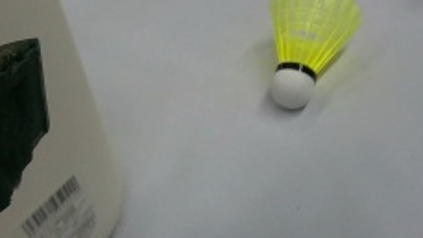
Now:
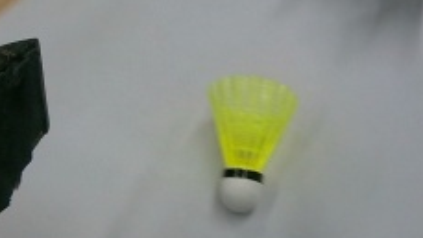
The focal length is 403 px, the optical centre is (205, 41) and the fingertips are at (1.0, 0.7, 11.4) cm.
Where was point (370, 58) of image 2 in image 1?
out of view
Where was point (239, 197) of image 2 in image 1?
[290, 87]
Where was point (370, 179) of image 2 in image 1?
out of view
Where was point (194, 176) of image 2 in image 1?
[248, 80]
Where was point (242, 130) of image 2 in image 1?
[302, 28]
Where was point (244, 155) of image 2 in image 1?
[301, 52]
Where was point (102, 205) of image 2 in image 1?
[154, 94]
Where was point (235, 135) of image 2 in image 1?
[293, 33]
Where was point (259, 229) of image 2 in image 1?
[307, 126]
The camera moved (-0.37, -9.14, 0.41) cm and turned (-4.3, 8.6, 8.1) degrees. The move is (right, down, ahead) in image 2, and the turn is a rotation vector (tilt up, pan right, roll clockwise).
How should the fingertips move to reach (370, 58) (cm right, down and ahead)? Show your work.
Same point in image 1: out of view, so can't triangulate
Depth by eye: about 34.4 cm
Right of the camera = (x - centre x) * depth / focal length = (370 - 205) * 34.4 / 403 = 14.1 cm
Down from the camera = (y - centre y) * depth / focal length = (58 - 41) * 34.4 / 403 = 1.5 cm
From the fingertips = (right, down, depth) - fingertips = (14.1, 1.5, 34.4) - (1.0, 0.7, 11.4) = (13.1, 0.8, 23.0) cm
Between the fingers? no
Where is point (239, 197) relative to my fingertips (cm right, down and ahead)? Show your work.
Same point in image 1: (290, 87)
Lens distortion: small
Corrected for the turn = (290, 87) rotated by (4.3, -8.6, -8.1) degrees = (232, 48)
Disparity in y = 48 - 197 = -149 px
Pixels from centre = 48 - 41 = 7 px
Depth = (focal length * move down - pixels from centre * move ahead) / disparity = (403 * (-9.14) - 7 * 0.41) / (-149) = (-3683.42 - 2.87) / (-149) = -3686.29 / (-149) = 24.7 cm
Right of the camera = (x - centre x) * depth / focal length = (239 - 205) * 24.7 / 403 = 2.1 cm
Down from the camera = (y - centre y) * depth / focal length = (197 - 41) * 24.7 / 403 = 9.6 cm
From the fingertips = (right, down, depth) - fingertips = (2.1, 9.6, 24.7) - (1.0, 0.7, 11.4) = (1.1, 8.9, 13.3) cm
Between the fingers? no
